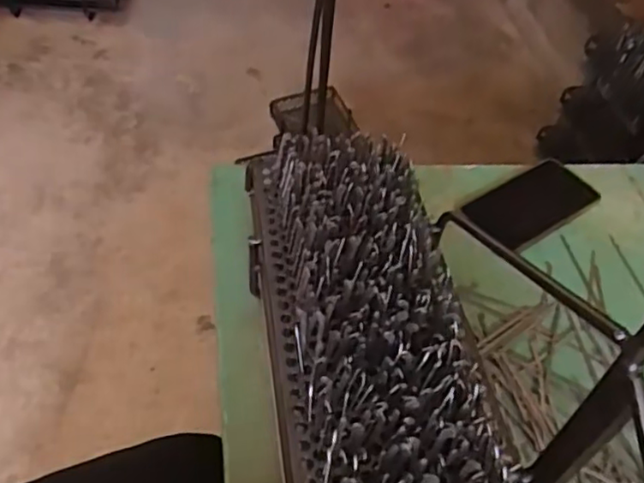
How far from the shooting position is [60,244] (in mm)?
1351

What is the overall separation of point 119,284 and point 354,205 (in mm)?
947

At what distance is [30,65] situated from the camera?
1835mm

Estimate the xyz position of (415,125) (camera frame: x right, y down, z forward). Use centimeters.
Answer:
(28.6, -35.6, 194.3)

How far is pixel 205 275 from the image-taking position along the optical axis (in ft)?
4.296

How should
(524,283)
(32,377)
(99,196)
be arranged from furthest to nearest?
1. (99,196)
2. (32,377)
3. (524,283)

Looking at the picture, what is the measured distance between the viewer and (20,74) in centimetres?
181.3

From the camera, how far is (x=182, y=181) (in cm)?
151.7

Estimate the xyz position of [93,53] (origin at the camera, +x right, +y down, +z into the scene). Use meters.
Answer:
(-0.711, -0.586, 1.922)

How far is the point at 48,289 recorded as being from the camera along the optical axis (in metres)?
1.289

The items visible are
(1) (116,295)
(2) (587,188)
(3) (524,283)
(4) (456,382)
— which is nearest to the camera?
(4) (456,382)

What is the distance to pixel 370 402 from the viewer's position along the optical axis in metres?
0.369

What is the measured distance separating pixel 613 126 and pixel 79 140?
52.77 inches

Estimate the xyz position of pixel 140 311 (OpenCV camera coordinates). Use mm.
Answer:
(-372, 143, 1274)

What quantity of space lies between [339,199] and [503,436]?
0.761 ft

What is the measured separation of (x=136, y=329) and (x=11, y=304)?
0.905ft

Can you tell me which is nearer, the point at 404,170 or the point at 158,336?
the point at 404,170

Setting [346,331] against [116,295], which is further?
[116,295]

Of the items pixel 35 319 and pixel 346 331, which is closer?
pixel 346 331

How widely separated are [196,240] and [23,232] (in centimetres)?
37.7

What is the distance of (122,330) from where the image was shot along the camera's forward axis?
1.241m

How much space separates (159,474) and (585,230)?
1.677 feet

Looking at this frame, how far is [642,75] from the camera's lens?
4.808 feet
